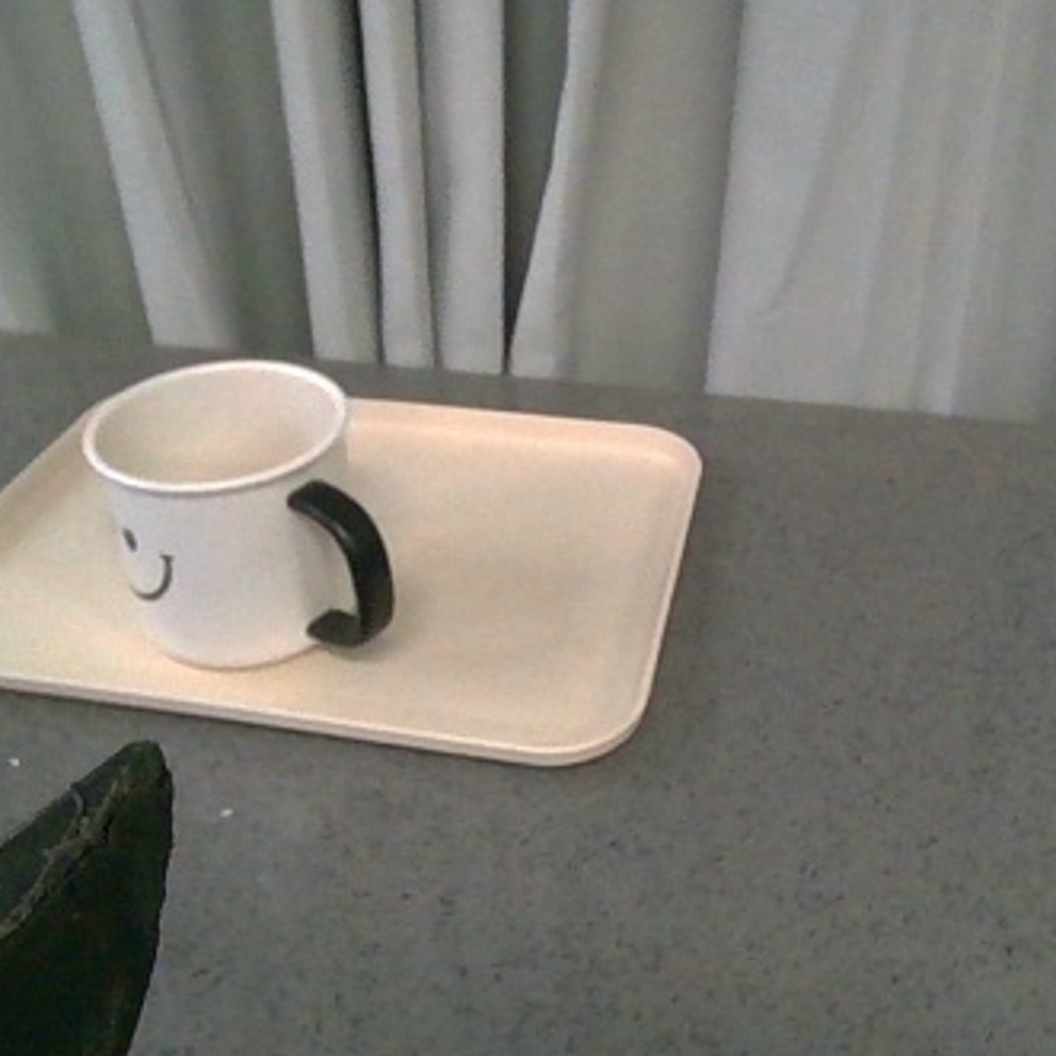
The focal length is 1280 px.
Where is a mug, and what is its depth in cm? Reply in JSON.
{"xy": [256, 553], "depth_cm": 44.4}
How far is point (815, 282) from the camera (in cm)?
62.4
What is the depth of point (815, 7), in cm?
54.3
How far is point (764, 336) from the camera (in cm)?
64.8
